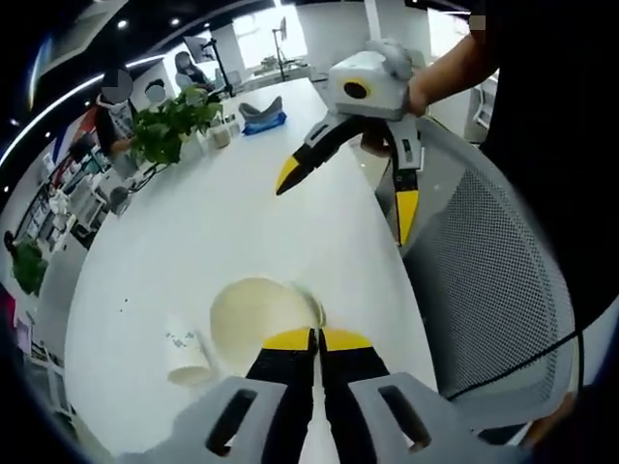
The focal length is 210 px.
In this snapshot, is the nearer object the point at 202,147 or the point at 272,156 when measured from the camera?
the point at 272,156

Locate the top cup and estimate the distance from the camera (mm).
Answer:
(259,311), 119 mm

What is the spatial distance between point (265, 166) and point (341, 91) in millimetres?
379

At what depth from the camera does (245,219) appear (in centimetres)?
39.4

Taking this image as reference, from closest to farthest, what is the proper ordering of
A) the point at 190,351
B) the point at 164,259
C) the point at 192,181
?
the point at 190,351
the point at 164,259
the point at 192,181

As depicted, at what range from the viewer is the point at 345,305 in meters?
0.259

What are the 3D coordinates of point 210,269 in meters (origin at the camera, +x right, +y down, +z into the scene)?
(-0.187, 0.068, 0.331)

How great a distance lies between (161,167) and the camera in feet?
2.412

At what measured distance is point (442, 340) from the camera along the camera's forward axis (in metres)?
0.226

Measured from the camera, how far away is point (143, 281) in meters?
0.337

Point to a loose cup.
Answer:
(186, 351)

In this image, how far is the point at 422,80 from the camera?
186 mm

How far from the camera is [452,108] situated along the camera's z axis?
1.782 meters

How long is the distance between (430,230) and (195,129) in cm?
80.3

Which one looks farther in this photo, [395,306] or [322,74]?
[322,74]

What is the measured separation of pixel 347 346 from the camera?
0.084m

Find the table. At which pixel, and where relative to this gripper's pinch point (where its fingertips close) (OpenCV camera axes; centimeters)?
(222, 213), offset (-19.9, -9.1, 29.7)

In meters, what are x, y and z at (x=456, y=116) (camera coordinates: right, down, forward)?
(1.748, -1.417, 1.767)

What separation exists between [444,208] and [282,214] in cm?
28.3

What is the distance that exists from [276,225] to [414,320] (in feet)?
0.907
